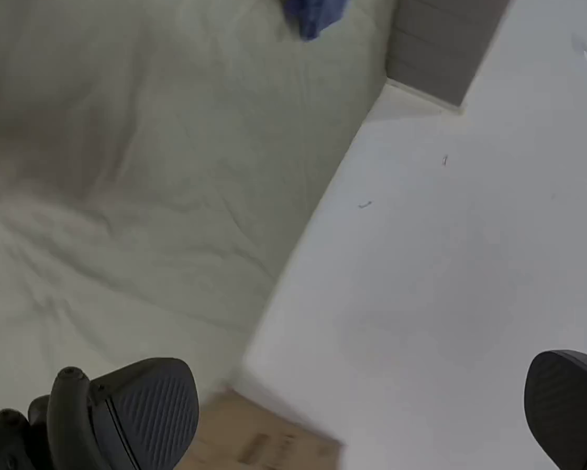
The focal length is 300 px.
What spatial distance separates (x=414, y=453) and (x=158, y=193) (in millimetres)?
1269

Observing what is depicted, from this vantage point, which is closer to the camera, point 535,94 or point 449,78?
point 449,78

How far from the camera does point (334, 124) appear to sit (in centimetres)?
95.2

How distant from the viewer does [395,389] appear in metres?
1.007

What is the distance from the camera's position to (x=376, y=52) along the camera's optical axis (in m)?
0.917

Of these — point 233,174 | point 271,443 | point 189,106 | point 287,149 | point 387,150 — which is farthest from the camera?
point 387,150

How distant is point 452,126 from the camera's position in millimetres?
1122

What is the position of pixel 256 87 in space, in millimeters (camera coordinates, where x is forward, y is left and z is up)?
(461, 72, 242)

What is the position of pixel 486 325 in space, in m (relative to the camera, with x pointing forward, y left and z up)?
(0.969, -0.739, -0.380)

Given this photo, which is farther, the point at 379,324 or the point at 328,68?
the point at 379,324

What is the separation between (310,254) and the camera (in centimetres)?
115.0

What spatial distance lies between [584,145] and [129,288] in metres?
1.892

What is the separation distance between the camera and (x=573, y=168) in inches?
38.13

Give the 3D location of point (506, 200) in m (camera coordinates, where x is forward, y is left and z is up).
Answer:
(1.026, -0.892, 0.135)

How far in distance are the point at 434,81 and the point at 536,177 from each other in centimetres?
65.2

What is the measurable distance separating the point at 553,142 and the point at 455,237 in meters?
0.768

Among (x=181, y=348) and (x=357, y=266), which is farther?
(x=357, y=266)

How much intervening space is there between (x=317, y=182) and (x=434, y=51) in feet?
2.227

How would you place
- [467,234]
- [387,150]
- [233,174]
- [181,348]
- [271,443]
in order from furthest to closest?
[387,150]
[467,234]
[271,443]
[181,348]
[233,174]

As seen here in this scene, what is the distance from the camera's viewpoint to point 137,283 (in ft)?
1.392

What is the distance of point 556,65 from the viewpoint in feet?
3.484

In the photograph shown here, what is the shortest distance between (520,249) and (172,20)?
133.2cm

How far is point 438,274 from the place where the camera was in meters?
1.043
